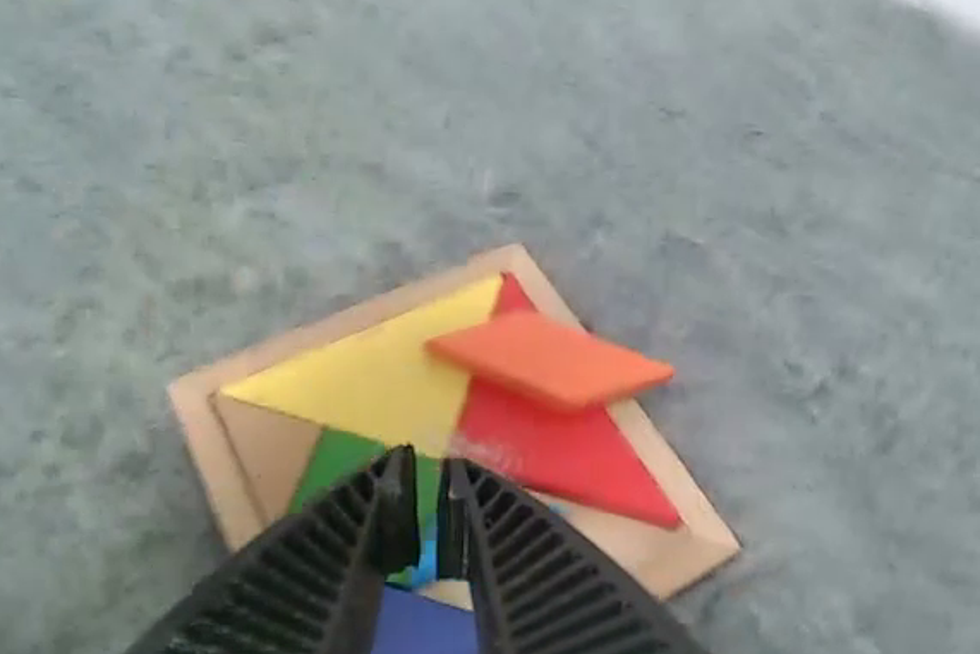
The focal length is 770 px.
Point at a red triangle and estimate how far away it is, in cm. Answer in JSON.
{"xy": [575, 457], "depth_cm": 21.9}
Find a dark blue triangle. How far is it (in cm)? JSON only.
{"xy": [426, 642], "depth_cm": 19.2}
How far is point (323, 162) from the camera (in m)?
0.28
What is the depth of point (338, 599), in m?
0.09
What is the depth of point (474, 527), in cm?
10.9
